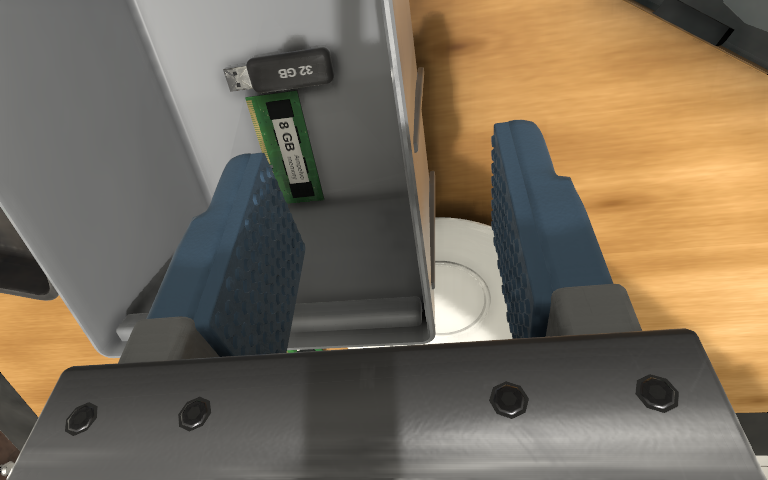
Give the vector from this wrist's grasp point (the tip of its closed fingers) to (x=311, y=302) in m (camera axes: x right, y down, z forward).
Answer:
(-0.034, 0.042, 0.086)

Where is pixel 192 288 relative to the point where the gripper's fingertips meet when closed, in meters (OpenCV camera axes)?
(-0.038, 0.022, -0.039)

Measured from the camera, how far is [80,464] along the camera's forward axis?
0.211ft

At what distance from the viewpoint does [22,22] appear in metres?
0.181

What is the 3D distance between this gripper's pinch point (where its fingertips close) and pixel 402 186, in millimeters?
156

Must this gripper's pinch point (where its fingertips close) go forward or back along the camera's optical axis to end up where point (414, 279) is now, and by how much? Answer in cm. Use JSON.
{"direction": "forward", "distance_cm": 8.8}

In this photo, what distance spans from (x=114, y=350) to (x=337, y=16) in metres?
0.190

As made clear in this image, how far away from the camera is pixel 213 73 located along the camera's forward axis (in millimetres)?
259

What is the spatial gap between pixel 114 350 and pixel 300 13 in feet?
0.600

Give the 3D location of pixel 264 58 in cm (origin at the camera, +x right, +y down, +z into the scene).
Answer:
(-6.2, -9.4, 24.4)

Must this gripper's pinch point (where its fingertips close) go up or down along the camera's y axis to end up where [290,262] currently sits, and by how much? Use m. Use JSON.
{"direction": "down", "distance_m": 0.019}

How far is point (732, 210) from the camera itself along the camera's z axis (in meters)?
0.279

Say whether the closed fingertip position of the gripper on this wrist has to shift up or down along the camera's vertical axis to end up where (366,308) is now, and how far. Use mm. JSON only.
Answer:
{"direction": "down", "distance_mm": 42}

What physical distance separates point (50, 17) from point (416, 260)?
0.187 m

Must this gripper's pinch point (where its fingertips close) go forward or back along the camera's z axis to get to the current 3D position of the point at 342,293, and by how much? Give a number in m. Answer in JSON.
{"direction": "forward", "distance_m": 0.088}

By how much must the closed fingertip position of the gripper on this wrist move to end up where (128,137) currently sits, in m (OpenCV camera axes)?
(-0.127, -0.038, 0.104)

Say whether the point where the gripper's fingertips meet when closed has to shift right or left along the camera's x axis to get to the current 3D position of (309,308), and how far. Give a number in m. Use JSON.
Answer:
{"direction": "left", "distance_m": 0.033}

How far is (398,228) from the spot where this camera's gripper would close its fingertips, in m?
0.127

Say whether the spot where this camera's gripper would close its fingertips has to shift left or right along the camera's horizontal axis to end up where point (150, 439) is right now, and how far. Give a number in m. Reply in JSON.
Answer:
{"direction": "left", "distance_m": 0.033}

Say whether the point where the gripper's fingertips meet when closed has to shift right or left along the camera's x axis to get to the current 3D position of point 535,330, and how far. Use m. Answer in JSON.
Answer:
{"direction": "right", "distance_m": 0.026}
